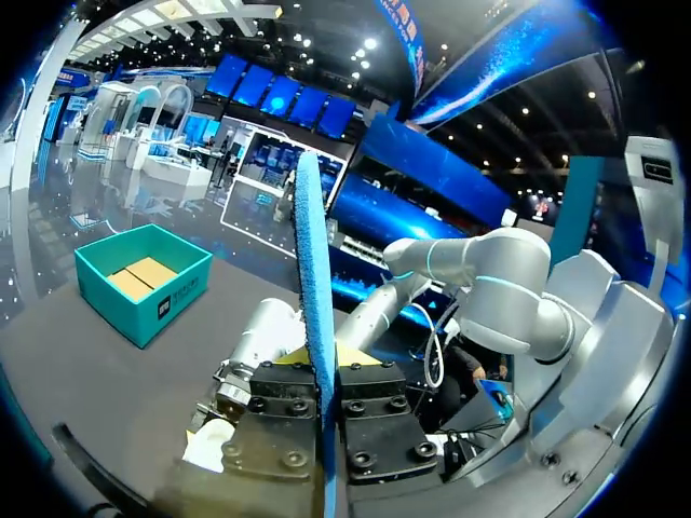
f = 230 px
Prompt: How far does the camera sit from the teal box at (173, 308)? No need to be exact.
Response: 49 centimetres

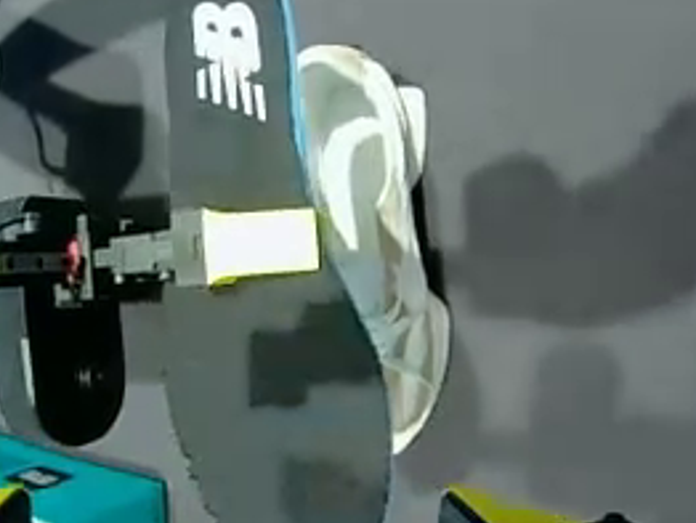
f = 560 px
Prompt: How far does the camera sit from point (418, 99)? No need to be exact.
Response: 42 centimetres

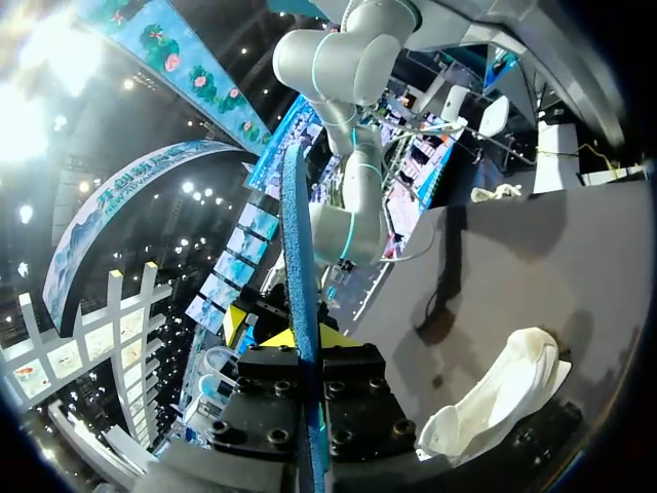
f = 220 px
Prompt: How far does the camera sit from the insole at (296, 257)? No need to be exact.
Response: 8 centimetres

